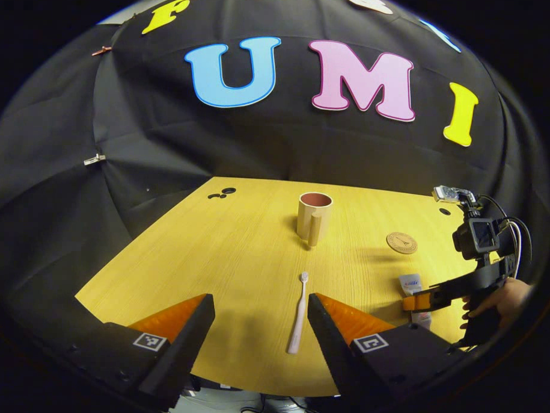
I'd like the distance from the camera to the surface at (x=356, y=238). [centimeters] 43.1 cm
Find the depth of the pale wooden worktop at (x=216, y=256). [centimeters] 37.8 cm
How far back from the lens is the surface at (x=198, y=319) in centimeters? 10.0 cm
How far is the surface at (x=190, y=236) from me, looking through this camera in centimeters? 43.6 cm
